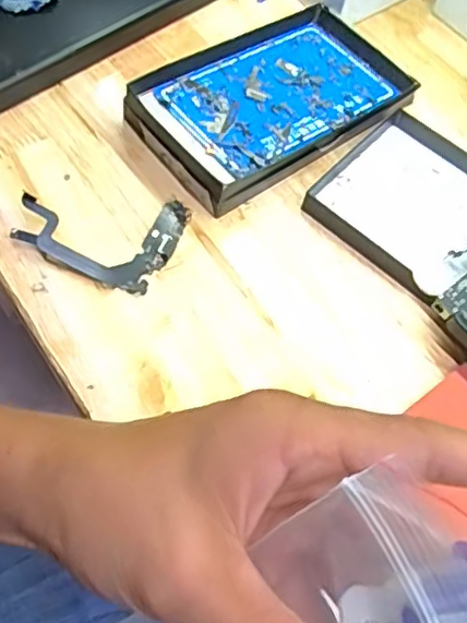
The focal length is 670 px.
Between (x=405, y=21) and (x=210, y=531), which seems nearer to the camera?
(x=210, y=531)

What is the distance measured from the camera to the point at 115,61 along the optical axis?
448mm

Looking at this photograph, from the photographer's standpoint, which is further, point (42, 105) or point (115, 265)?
point (42, 105)

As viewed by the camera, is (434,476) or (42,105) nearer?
(434,476)

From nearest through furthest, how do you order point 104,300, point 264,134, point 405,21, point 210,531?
1. point 210,531
2. point 104,300
3. point 264,134
4. point 405,21

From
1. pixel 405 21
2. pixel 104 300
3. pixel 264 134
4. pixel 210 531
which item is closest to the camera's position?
pixel 210 531

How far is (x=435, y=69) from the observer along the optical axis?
474mm

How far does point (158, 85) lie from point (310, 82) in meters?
0.102

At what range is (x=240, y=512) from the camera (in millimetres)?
194

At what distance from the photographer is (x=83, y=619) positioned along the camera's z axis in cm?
39.6

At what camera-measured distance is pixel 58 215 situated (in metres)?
0.379

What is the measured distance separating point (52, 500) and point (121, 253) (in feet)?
0.634

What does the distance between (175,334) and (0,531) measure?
0.155 m

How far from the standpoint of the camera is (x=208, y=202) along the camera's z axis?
39.1cm

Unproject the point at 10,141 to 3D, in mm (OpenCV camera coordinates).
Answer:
(-140, -106, 402)

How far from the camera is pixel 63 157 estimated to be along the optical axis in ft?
1.319

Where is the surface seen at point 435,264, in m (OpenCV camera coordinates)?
(0.121, -0.029, 0.410)

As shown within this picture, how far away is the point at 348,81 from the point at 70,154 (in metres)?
0.192

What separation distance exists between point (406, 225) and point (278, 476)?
0.858ft

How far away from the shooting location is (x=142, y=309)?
14.33 inches

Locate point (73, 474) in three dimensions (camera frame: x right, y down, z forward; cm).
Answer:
(-4.9, 5.0, 20.7)

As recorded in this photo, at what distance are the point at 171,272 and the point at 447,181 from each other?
0.188m

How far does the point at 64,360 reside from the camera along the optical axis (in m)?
0.348
